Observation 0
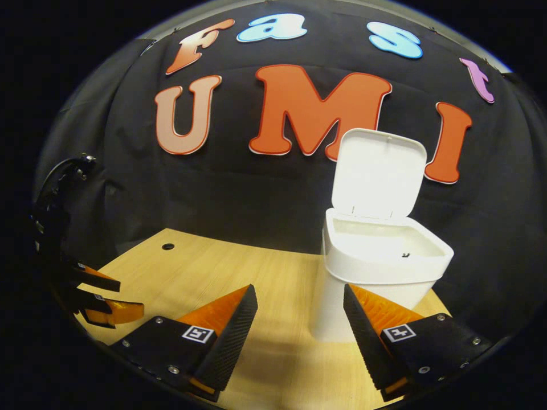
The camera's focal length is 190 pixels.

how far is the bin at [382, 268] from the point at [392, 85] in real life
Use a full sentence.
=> Between the point at [392, 85] and the bin at [382, 268], the distance is 0.526 m.
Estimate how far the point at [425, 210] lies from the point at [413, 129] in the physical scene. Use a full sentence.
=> The point at [413, 129] and the point at [425, 210] are 0.303 m apart.
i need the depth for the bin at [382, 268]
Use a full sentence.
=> The camera is separated from the bin at [382, 268] by 0.187 m.
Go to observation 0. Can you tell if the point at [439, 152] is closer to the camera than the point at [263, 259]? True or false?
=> True.
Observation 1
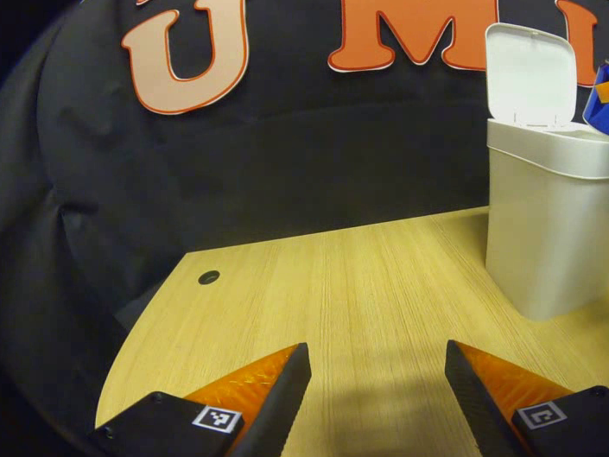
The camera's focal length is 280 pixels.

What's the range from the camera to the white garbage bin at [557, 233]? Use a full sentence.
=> The white garbage bin at [557, 233] has a depth from the camera of 0.206 m.
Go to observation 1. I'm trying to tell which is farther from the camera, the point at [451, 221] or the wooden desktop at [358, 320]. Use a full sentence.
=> Between the wooden desktop at [358, 320] and the point at [451, 221], the one that lies farther from the camera is the point at [451, 221].
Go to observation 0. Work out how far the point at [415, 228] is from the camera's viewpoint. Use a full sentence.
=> The camera is separated from the point at [415, 228] by 0.291 m.
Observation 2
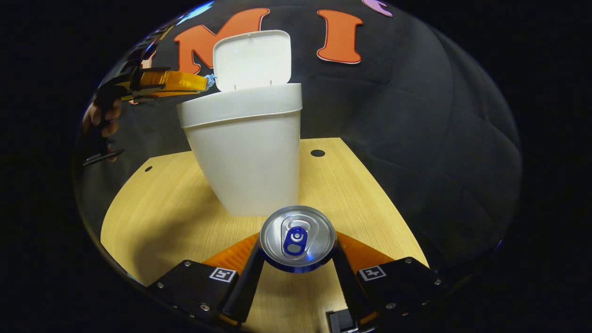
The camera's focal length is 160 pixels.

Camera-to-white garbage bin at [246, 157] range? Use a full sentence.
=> Relative to the camera, the white garbage bin at [246, 157] sits at a depth of 0.212 m.
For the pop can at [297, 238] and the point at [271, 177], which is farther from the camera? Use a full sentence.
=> Of the two, the pop can at [297, 238] and the point at [271, 177], the farther is the point at [271, 177].
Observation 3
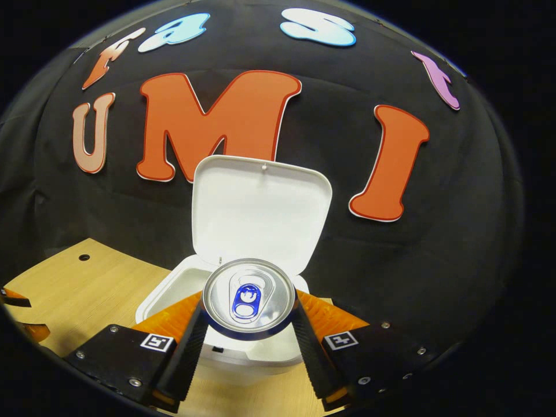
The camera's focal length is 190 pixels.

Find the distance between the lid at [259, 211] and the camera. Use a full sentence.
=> Seen from the camera, the lid at [259, 211] lies at a depth of 0.257 m.
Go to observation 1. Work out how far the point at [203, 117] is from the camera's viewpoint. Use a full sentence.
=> The photo places the point at [203, 117] at a depth of 0.483 m.
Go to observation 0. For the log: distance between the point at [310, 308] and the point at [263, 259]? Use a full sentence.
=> The point at [263, 259] lies at a distance from the point at [310, 308] of about 0.264 m.
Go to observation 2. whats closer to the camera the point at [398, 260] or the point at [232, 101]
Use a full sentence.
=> Depth-wise, of the point at [398, 260] and the point at [232, 101], the nearer is the point at [398, 260].
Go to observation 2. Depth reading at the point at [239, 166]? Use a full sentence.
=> The z-distance from the camera to the point at [239, 166] is 0.222 m.
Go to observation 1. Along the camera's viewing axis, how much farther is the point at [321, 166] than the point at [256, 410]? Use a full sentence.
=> The camera's distance to the point at [321, 166] is greater than its distance to the point at [256, 410] by 0.460 m.
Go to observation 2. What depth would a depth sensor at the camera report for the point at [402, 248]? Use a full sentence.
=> The photo places the point at [402, 248] at a depth of 0.217 m.
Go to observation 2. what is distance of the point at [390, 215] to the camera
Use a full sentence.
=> Looking through the camera, the point at [390, 215] is about 0.298 m away.
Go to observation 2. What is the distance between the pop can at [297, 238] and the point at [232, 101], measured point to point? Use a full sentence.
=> The vector from the pop can at [297, 238] to the point at [232, 101] has a length of 0.179 m.
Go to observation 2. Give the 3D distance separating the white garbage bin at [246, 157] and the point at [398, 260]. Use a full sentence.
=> The white garbage bin at [246, 157] and the point at [398, 260] sit about 0.221 m from each other.
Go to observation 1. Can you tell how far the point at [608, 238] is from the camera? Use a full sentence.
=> The point at [608, 238] is at a depth of 0.185 m.
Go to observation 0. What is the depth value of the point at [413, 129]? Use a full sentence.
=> Looking through the camera, the point at [413, 129] is about 0.359 m away.
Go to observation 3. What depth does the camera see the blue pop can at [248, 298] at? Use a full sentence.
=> Looking through the camera, the blue pop can at [248, 298] is about 0.106 m away.
